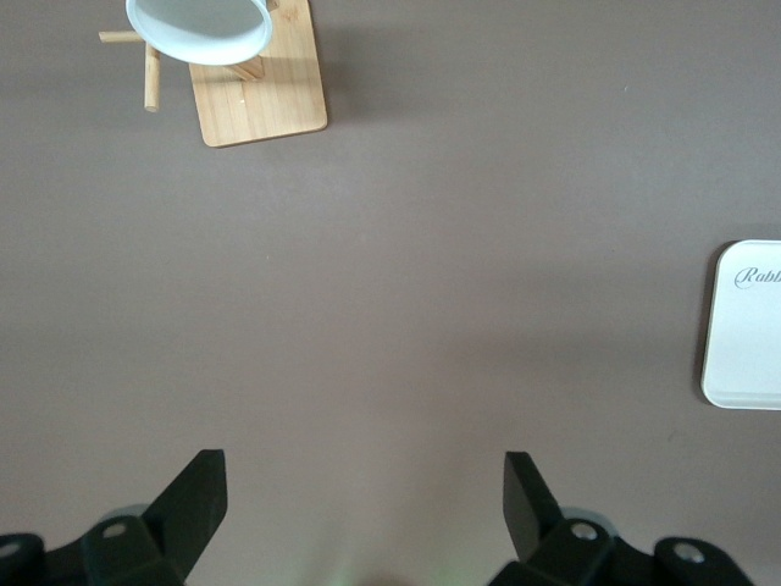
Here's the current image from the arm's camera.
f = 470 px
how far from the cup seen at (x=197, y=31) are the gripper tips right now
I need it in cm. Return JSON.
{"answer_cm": 36.9}
